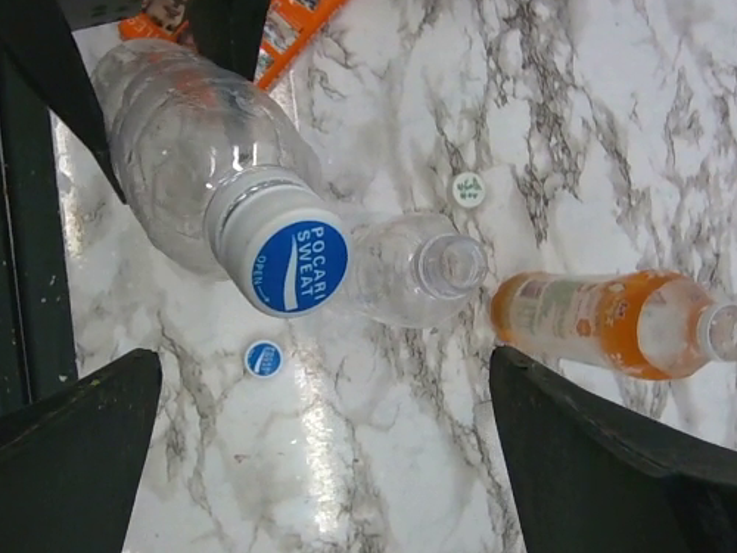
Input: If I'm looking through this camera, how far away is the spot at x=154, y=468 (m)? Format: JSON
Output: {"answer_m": 0.422}
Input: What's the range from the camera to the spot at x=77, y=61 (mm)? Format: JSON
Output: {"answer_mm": 204}
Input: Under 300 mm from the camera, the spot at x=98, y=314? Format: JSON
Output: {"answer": false}
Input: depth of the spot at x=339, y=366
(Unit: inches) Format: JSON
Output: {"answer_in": 18.0}
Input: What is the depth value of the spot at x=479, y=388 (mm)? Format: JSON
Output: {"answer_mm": 488}
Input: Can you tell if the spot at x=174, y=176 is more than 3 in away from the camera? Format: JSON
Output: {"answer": true}
